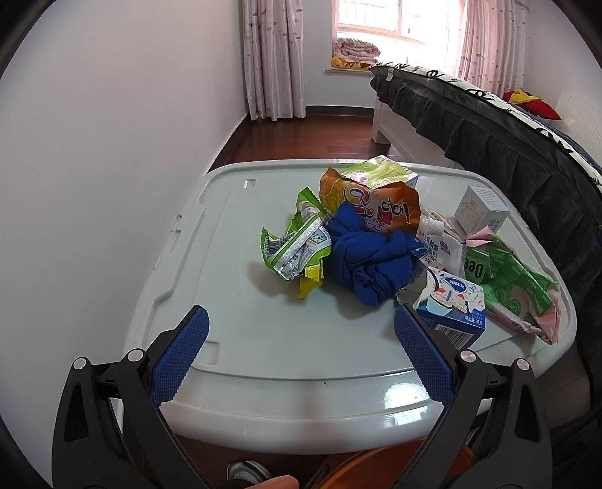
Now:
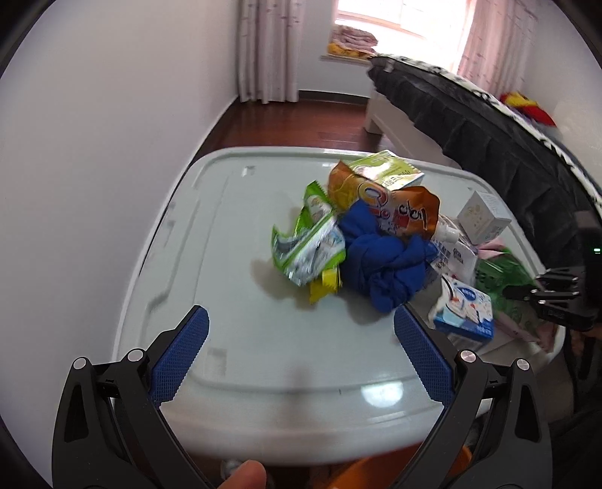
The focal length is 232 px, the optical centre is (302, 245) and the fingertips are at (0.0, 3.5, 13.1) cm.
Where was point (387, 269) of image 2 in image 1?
[369, 263]
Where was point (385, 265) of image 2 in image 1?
[367, 259]
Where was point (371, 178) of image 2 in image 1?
[358, 180]
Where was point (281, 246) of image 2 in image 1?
[271, 247]
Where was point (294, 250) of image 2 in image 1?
[282, 249]
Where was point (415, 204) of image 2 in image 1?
[396, 199]
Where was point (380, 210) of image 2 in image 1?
[364, 208]
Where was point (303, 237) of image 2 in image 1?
[291, 237]
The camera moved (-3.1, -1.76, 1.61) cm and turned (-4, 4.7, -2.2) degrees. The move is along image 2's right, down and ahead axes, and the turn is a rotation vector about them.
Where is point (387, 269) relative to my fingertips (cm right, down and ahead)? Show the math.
In image 1: (369, 263)
Lens distortion: small
Corrected for the turn = (369, 263) rotated by (4, -4.7, 2.2) degrees = (348, 249)
Shift in x = 348 - 387 = -39 px
Pixels from centre = 348 - 302 = 46 px
Depth = (focal length · move right - pixels from centre · move ahead) / shift = (232 · (-3.1) - 46 · 1.61) / (-39) = (-719.2 - 74.06) / (-39) = -793.26 / (-39) = 20.3 cm
Right of the camera ≈ 7.9 cm
Down from the camera ≈ 2.3 cm
From the fingertips = (right, down, depth) - fingertips = (7.9, 2.3, 20.3) - (0.0, 3.5, 13.1) = (7.9, -1.2, 7.2) cm
Is that point where the fingertips would close? no
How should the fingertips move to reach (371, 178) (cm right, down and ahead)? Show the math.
In image 1: (358, 180)
Lens distortion: too large to triangulate
Depth ≈ 31.3 cm
Right of the camera ≈ 10.0 cm
Down from the camera ≈ -9.6 cm
From the fingertips = (right, down, depth) - fingertips = (10.0, -9.6, 31.3) - (0.0, 3.5, 13.1) = (10.0, -13.1, 18.2) cm
Is that point where the fingertips would close? no
